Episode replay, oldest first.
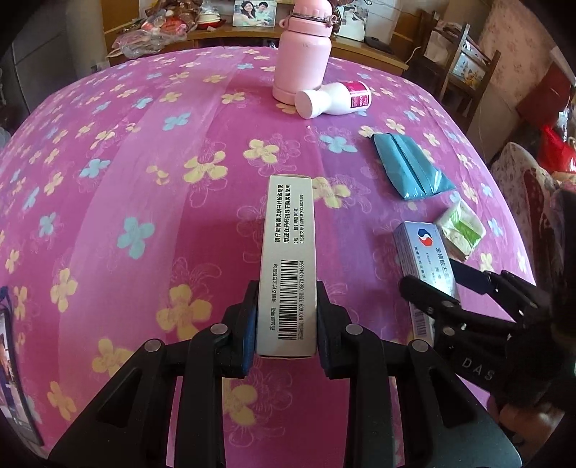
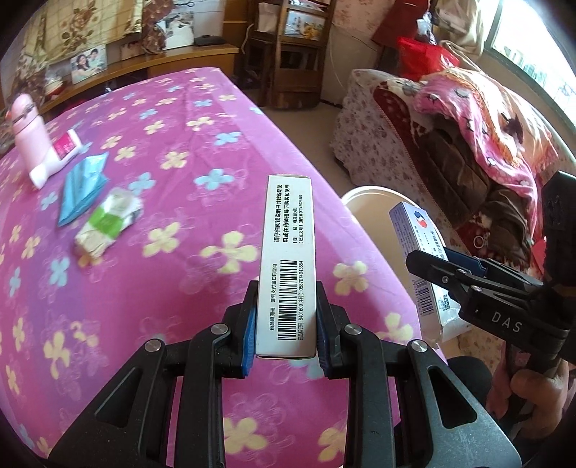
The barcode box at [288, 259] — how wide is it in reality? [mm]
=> 27
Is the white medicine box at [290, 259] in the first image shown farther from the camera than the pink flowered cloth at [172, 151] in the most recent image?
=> no
